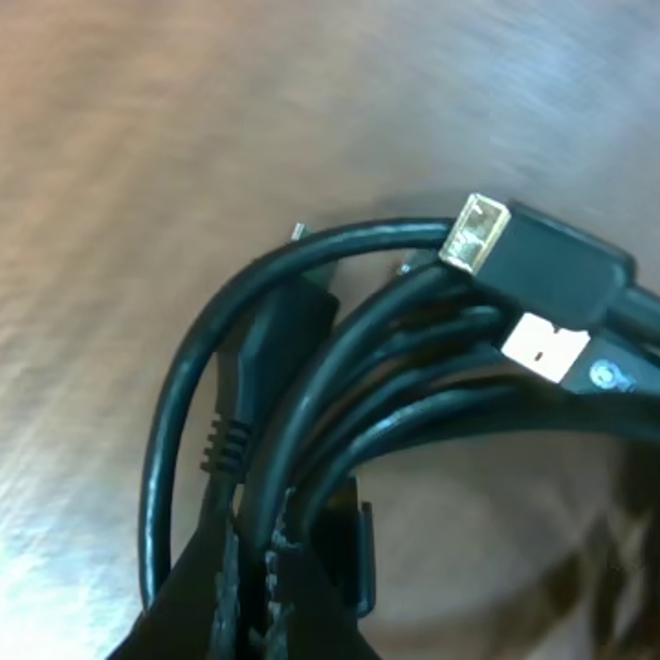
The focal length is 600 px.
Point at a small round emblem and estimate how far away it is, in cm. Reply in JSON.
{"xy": [607, 374], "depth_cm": 10.1}
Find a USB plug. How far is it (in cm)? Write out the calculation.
Position in the image: (479, 228)
Opposite edges: (455, 224), (614, 300)
Span in pixels = √((614 − 455)² + (300 − 224)²) = 176 px
True span ≈ 2.8 cm
Distance from the camera = focal length × true span / span in pixels = 600 × 2.8 / 176 = 9.5 cm
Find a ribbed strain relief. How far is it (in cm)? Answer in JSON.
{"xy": [219, 440], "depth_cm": 10.6}
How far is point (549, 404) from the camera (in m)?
0.103
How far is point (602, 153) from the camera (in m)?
0.135
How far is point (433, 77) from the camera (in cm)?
13.6
